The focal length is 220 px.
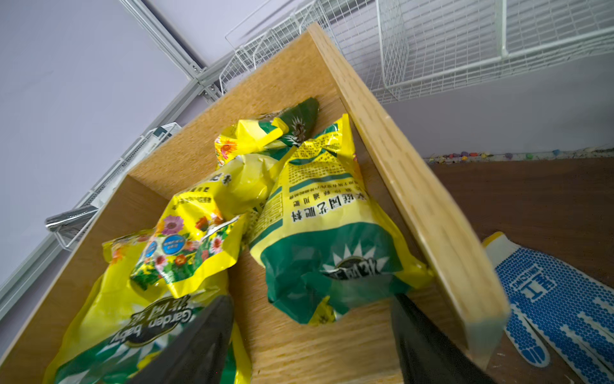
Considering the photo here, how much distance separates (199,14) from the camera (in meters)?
0.514

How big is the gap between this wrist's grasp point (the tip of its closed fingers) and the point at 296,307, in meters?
0.023

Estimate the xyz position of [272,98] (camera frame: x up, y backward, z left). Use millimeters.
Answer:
(103, -265, 42)

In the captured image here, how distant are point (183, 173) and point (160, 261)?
0.638ft

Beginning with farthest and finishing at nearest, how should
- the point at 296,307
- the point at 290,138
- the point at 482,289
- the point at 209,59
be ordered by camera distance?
the point at 209,59 > the point at 290,138 > the point at 296,307 > the point at 482,289

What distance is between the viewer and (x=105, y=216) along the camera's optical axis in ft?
0.862

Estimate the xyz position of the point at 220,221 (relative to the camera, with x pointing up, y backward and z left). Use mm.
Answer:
(-23, -157, 63)

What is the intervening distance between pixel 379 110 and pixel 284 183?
3.27 inches

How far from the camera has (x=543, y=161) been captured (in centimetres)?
39.9

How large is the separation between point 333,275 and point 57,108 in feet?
2.165

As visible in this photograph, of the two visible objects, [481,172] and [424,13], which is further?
[481,172]

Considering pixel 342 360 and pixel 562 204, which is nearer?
pixel 342 360

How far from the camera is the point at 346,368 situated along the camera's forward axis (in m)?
0.115

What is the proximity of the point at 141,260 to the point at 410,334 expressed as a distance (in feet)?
0.582

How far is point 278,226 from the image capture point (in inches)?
5.11

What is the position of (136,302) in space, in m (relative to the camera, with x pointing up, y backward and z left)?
(-0.077, -0.155, 0.123)

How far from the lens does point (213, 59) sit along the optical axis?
60.6cm

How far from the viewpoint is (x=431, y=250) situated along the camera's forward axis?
0.178ft

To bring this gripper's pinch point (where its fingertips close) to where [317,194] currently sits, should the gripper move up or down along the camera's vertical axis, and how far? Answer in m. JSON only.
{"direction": "up", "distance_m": 0.047}

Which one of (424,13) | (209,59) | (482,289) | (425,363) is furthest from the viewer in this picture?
(209,59)

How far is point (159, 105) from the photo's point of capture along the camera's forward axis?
1.923 ft

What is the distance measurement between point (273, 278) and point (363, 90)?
0.334ft

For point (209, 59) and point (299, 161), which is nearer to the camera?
point (299, 161)

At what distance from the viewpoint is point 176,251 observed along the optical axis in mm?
156

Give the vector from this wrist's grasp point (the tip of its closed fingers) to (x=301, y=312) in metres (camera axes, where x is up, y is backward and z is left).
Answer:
(-0.011, -0.021, 0.004)

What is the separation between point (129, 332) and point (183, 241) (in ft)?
0.193

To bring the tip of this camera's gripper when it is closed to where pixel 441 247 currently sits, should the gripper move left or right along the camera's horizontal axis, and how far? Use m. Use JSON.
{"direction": "right", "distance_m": 0.033}
